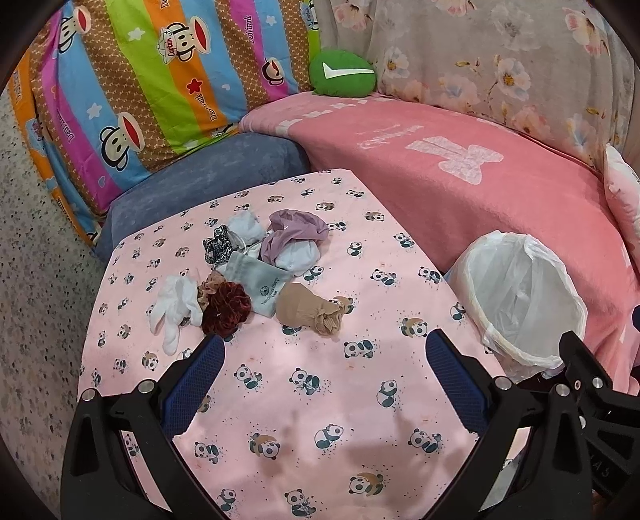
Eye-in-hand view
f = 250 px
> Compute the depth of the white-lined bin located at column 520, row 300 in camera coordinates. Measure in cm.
~38.7 cm
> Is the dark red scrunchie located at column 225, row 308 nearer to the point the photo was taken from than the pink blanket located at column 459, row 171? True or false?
true
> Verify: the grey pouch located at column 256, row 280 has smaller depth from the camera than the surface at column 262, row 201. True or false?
true
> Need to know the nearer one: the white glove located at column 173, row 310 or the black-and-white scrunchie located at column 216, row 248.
the white glove
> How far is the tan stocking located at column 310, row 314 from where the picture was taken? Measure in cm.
~28.4 cm
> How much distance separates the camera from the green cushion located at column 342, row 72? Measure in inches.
~38.1 in
